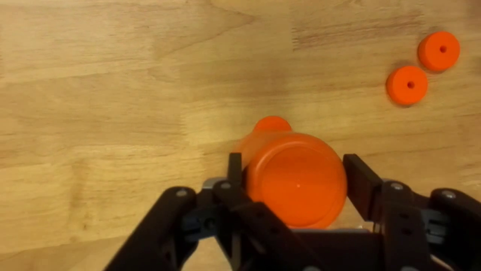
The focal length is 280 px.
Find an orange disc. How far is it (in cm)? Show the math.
Pixel: (438, 49)
Edges: (430, 34), (447, 68)
Apparent span = √((447 − 430)² + (68 − 34)²) = 38 px
Actual span ≈ 3.6 cm
Distance from the camera = focal length × actual span ÷ apparent span = 280 × 3.6 ÷ 38 = 26.5 cm
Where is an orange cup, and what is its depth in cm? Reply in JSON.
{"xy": [296, 181], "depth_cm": 15.0}
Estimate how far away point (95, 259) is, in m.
0.256
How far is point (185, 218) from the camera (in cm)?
10.5
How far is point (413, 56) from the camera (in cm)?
27.3
